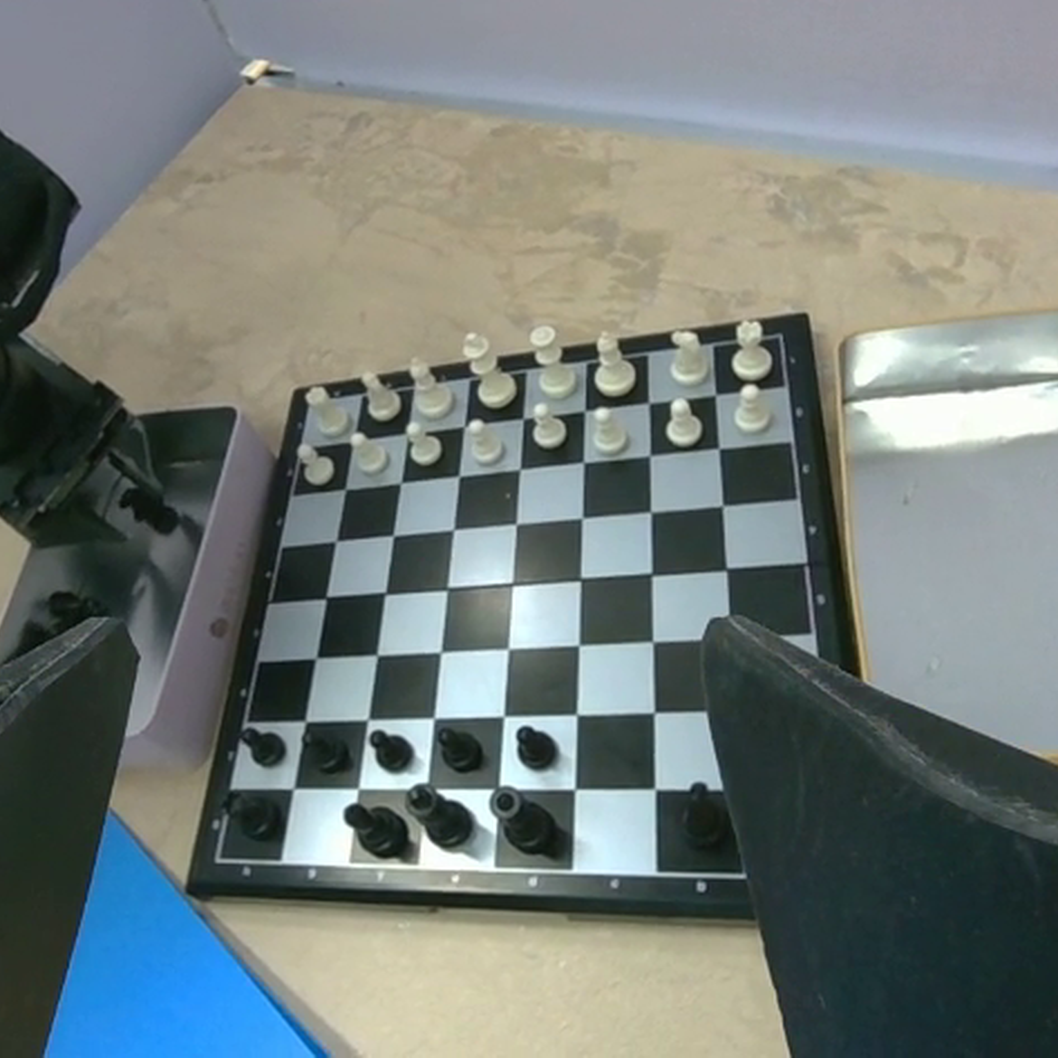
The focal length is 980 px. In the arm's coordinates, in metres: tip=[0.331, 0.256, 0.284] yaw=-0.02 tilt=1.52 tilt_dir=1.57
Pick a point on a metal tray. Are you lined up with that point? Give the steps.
Metal tray: pixel (1056, 622)
Going straight down, the gripper lands at: (677, 980)
Offset right in the picture ~ 0.164 m
Offset up in the picture ~ 0.115 m
Picture right, in the arm's axes = (cos(yaw), sin(yaw)) = (cos(-0.02), sin(-0.02)) = (1.000, -0.020)
Picture up, in the arm's axes = (-sin(yaw), cos(yaw)) = (0.020, 1.000)
Move = offset right * picture right + offset up * picture up = 0.164 * (1.000, -0.020) + 0.115 * (0.020, 1.000) = (0.166, 0.112) m
Goal = tip + move = (0.331, 0.256) + (0.166, 0.112) = (0.497, 0.368) m
Distance to move = sqrt(0.166**2 + 0.112**2) = 0.200 m
Lined up (within 0.02 m)? 0.200 >= 0.02, so no
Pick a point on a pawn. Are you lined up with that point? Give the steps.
Pawn: pixel (752, 408)
Going straight down, the gripper lands at: (677, 980)
Offset right in the picture ~ 0.073 m
Offset up in the picture ~ 0.230 m
Picture right, in the arm's axes = (cos(yaw), sin(yaw)) = (cos(-0.02), sin(-0.02)) = (1.000, -0.020)
Picture up, in the arm's axes = (-sin(yaw), cos(yaw)) = (0.020, 1.000)
Move = offset right * picture right + offset up * picture up = 0.073 * (1.000, -0.020) + 0.230 * (0.020, 1.000) = (0.078, 0.229) m
Goal = tip + move = (0.331, 0.256) + (0.078, 0.229) = (0.409, 0.485) m
Distance to move = sqrt(0.078**2 + 0.229**2) = 0.242 m
Lined up (within 0.02 m)? 0.242 >= 0.02, so no
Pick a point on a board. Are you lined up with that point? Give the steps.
Board: pixel (488, 600)
Going straight down, the gripper lands at: (677, 980)
Offset right in the picture ~ -0.058 m
Offset up in the picture ~ 0.163 m
Picture right, in the arm's axes = (cos(yaw), sin(yaw)) = (cos(-0.02), sin(-0.02)) = (1.000, -0.020)
Picture up, in the arm's axes = (-sin(yaw), cos(yaw)) = (0.020, 1.000)
Move = offset right * picture right + offset up * picture up = -0.058 * (1.000, -0.020) + 0.163 * (0.020, 1.000) = (-0.055, 0.164) m
Goal = tip + move = (0.331, 0.256) + (-0.055, 0.164) = (0.276, 0.420) m
Distance to move = sqrt((-0.055)**2 + 0.164**2) = 0.173 m
Lined up (within 0.02 m)? 0.173 >= 0.02, so no
